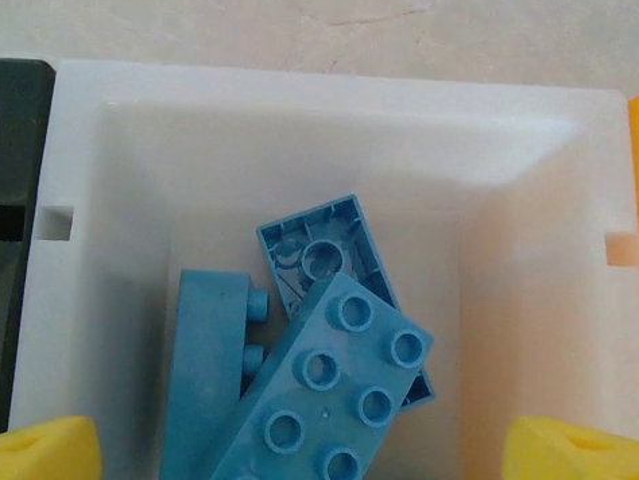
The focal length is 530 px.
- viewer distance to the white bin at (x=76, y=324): 9.8 cm.
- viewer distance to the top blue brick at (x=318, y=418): 12.4 cm.
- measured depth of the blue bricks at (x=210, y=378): 14.0 cm.
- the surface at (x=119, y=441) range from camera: 12.4 cm.
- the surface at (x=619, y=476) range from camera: 6.9 cm.
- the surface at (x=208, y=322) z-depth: 14.3 cm.
